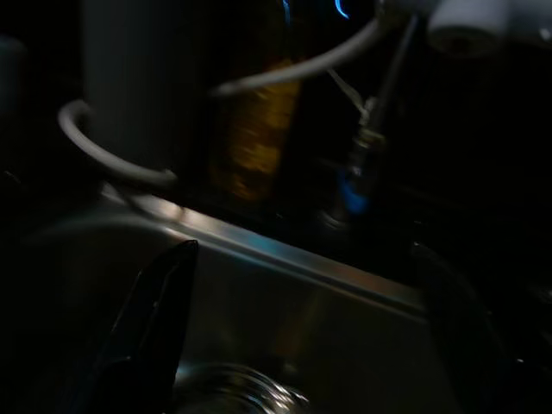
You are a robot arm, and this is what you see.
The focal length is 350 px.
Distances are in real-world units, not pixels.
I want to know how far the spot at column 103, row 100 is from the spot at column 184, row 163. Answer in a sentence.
The direct distance between the spot at column 103, row 100 and the spot at column 184, row 163 works out to 10.1 cm.
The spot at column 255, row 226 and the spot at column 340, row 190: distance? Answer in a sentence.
Taking depth into account, the spot at column 255, row 226 and the spot at column 340, row 190 are 9.5 cm apart.
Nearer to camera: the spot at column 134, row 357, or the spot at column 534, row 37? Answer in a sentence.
Measured from the camera, the closer of the spot at column 134, row 357 and the spot at column 534, row 37 is the spot at column 134, row 357.
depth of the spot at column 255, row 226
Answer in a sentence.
The distance between the camera and the spot at column 255, row 226 comes out to 36.5 cm.
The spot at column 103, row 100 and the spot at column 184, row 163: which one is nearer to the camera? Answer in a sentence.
Looking at the spot at column 103, row 100 and the spot at column 184, row 163, the camera sits closer to the spot at column 103, row 100.
